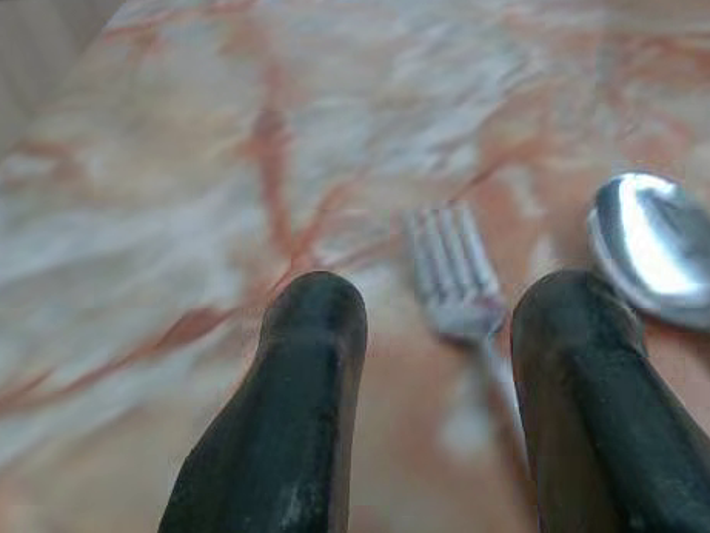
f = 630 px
Looking at this photo, is the fork at (455, 282) or the spot at (276, 311) farther from where the picture was taken?

the fork at (455, 282)

Depth estimate for the spot at (137, 40), please. Round it.

48 centimetres

what is distance between the spot at (276, 311) and the fork at (455, 282)
Round it.

11 centimetres

How far off is the spot at (156, 362) from whoever took this picture? Round it.

20 centimetres

Give me the depth of the spot at (316, 308). Round it.

9 centimetres

How far is the spot at (602, 54) from me, looking through this camera? Round it.

33 centimetres

Give an estimate of the distance between the spot at (17, 430) and the spot at (156, 362). Round it.

4 centimetres

